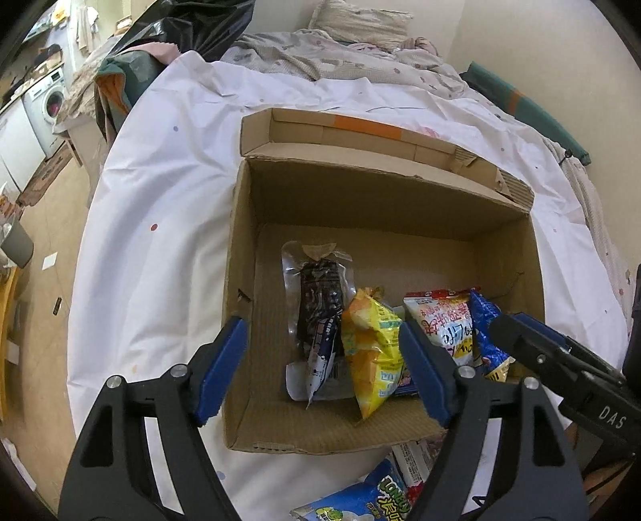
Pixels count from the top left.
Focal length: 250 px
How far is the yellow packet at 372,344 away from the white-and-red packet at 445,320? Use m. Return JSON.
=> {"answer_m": 0.079}
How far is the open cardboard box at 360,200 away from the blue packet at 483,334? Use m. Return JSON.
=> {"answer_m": 0.174}
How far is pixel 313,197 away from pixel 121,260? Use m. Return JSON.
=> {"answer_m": 0.236}
